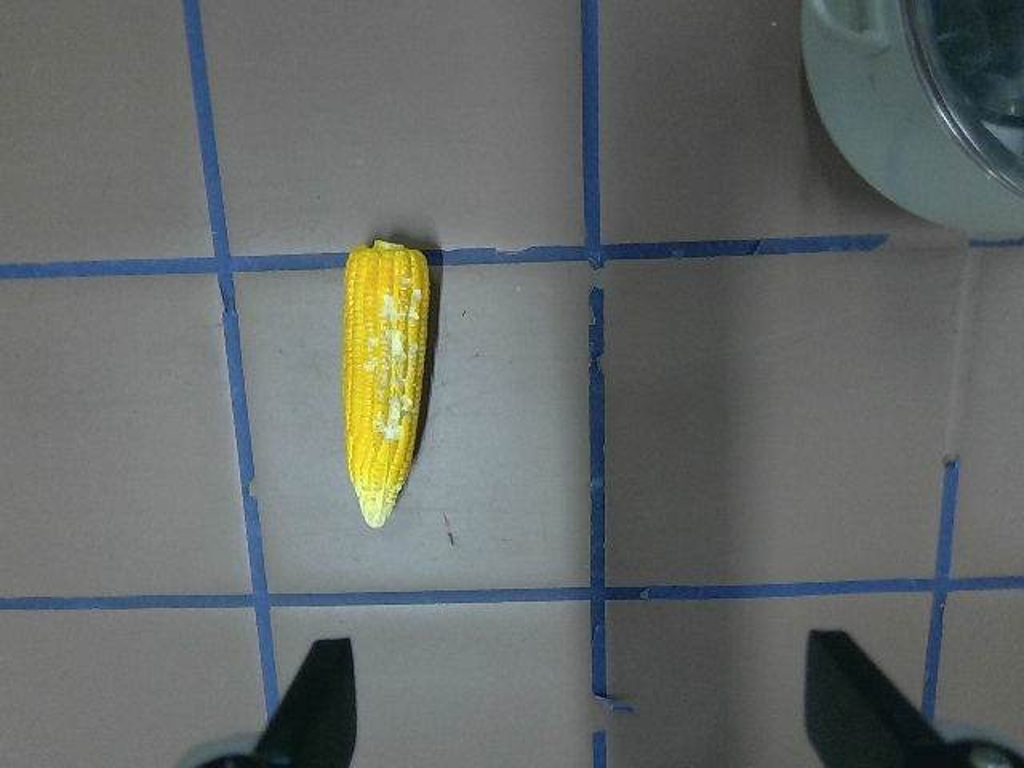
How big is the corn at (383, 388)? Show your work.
Physical size ≈ 17.4 cm
Endpoints: (379, 525), (388, 244)
Size in pixels = √((388 - 379)² + (525 - 244)²) = 281 px
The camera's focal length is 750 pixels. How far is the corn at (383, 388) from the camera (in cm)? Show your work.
Distance = focal length · physical size / size in pixels = 750 · 17.4 / 281 = 46.4 cm
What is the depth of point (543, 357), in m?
0.483
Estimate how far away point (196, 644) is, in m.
0.531
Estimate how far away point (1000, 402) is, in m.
0.486
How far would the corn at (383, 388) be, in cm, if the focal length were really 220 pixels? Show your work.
Distance = focal length · physical size / size in pixels = 220 · 17.4 / 281 = 13.6 cm
